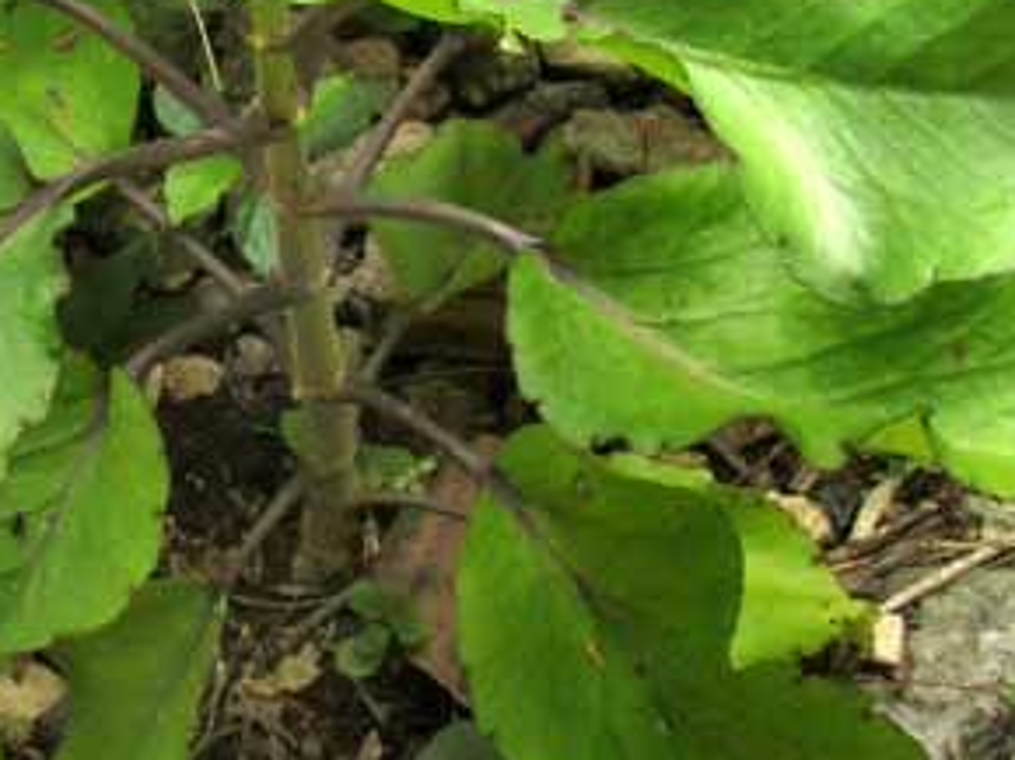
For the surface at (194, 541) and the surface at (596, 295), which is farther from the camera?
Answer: the surface at (194, 541)
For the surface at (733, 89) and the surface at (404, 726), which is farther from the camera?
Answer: the surface at (404, 726)
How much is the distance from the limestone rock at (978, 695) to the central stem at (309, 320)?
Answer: Approximately 7.8 in.
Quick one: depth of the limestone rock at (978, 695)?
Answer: Roughly 36.5 in.
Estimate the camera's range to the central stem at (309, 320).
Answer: 34.9 in or so.
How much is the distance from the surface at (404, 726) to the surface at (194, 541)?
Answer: About 3.1 in apart.
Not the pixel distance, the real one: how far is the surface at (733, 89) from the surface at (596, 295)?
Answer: My estimate is 3.5 in.
